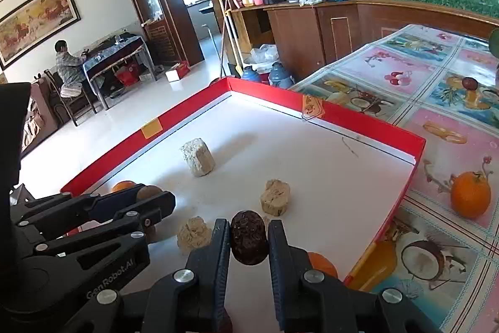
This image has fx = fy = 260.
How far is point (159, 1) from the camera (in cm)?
295.7
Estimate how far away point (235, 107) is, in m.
0.317
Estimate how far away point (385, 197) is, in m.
0.174
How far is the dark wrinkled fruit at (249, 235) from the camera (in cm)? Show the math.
Physical span ≈ 2.5 cm
Opposite edges: (249, 210), (249, 264)
Span in the image = 264 − 210 = 54 px
Distance from the camera = focal length × physical span / span in the image = 260 × 2.5 / 54 = 12.0 cm
